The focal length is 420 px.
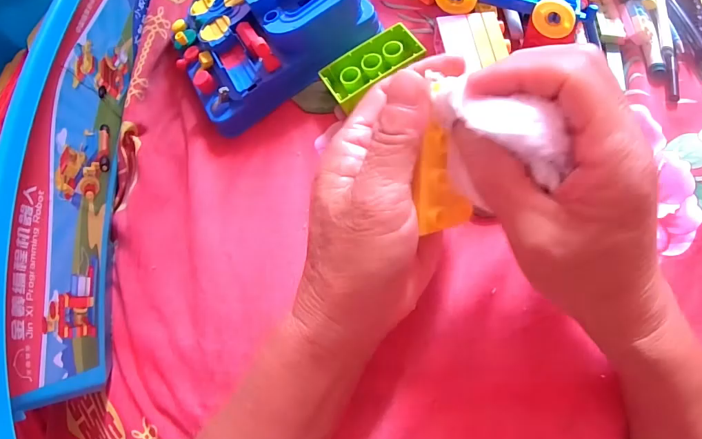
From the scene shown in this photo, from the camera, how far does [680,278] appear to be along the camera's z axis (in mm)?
196

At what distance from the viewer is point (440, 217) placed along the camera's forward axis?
0.174 meters

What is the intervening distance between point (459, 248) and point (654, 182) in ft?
0.407

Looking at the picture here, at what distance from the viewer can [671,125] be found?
224 mm

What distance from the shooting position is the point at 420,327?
0.222 meters

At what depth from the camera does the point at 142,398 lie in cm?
26.0

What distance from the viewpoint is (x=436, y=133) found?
16.0 cm

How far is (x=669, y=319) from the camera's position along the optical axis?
0.458 ft

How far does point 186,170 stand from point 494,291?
0.223 meters

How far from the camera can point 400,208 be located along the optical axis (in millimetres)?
155

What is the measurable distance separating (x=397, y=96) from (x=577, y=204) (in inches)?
2.96

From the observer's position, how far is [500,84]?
0.134 metres

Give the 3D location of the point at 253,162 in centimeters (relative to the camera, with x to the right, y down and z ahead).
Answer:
(-6.6, -3.9, 28.1)

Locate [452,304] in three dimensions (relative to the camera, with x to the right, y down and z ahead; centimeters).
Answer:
(5.4, 4.6, 22.1)

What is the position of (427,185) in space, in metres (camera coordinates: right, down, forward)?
(0.030, -0.014, 0.167)
